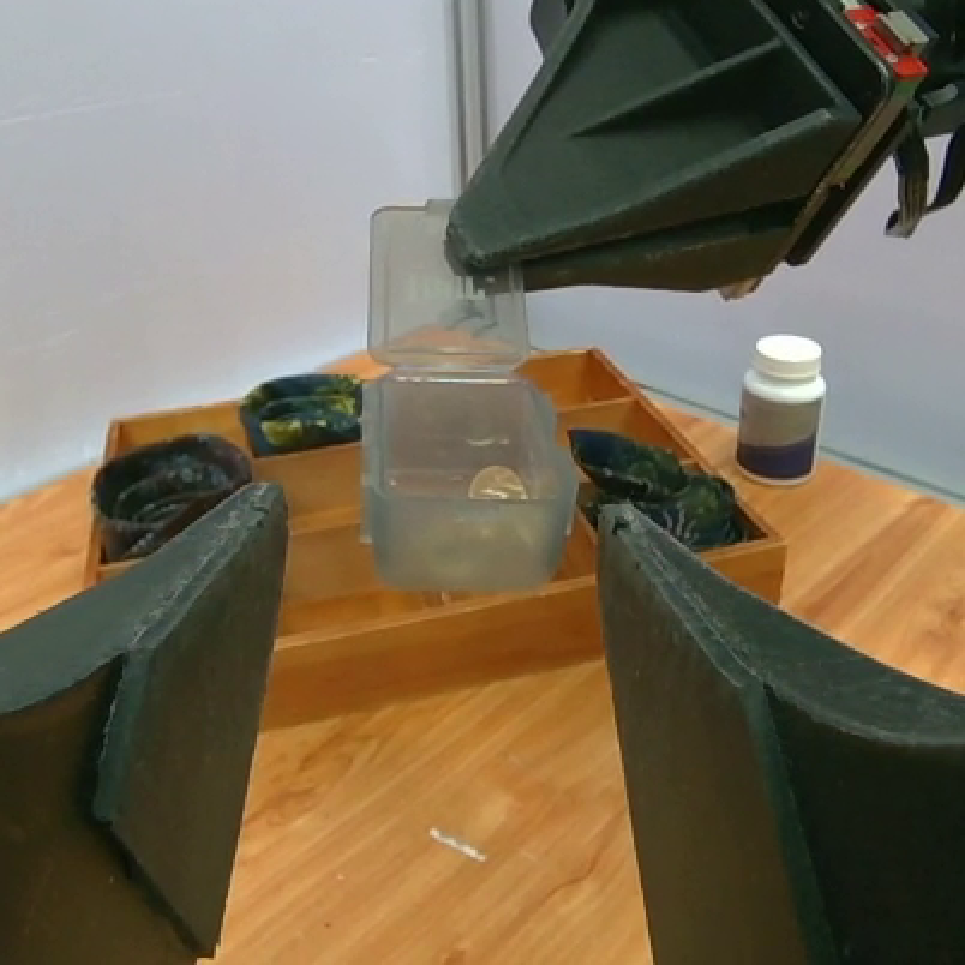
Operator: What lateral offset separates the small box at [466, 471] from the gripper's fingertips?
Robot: right by 0.4 cm
